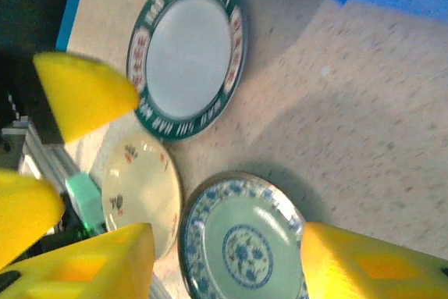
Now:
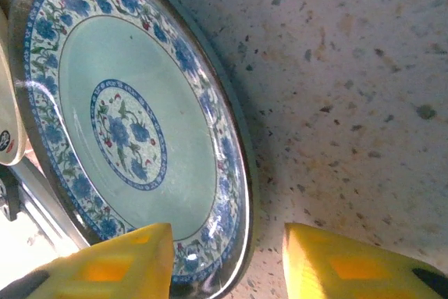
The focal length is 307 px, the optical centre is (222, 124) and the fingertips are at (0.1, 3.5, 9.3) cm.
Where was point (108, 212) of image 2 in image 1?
out of view
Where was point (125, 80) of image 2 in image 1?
[254, 226]
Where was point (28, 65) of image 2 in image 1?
[192, 210]
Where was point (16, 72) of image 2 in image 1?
[186, 211]
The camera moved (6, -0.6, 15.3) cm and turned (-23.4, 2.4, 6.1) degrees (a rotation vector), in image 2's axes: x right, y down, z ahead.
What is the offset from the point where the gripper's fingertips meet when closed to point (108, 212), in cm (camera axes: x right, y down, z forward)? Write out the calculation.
In image 1: out of view, so can't triangulate
Depth by eye: about 16.8 cm
Right of the camera = (x - centre x) * depth / focal length = (108 - 222) * 16.8 / 307 = -6.2 cm
Down from the camera = (y - centre y) * depth / focal length = (212 - 124) * 16.8 / 307 = 4.8 cm
Offset = (right, down, depth) - fingertips = (-6.2, 4.8, 16.8) - (0.1, 3.5, 9.3) = (-6.3, 1.3, 7.5) cm
Would the fingertips close on that exact spot? no
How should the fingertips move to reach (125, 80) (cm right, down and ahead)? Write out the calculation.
In image 1: (254, 226)
Lens distortion: small
With the camera's turn undone = (254, 226) rotated by (23.4, -2.4, -6.1) degrees = (243, 94)
Shift in x = 243 - 125 = 118 px
Pixels from centre = 243 - 222 = 21 px
Depth = (focal length * move right - pixels from centre * move ahead) / shift = (307 * 6 - 21 * 15.3) / 118 = (1842 - 321.3) / 118 = 1520.7 / 118 = 12.9 cm
Right of the camera = (x - centre x) * depth / focal length = (125 - 222) * 12.9 / 307 = -4.1 cm
Down from the camera = (y - centre y) * depth / focal length = (80 - 124) * 12.9 / 307 = -1.8 cm
Offset = (right, down, depth) - fingertips = (-4.1, -1.8, 12.9) - (0.1, 3.5, 9.3) = (-4.2, -5.3, 3.6) cm
Would the fingertips close on that exact spot? no
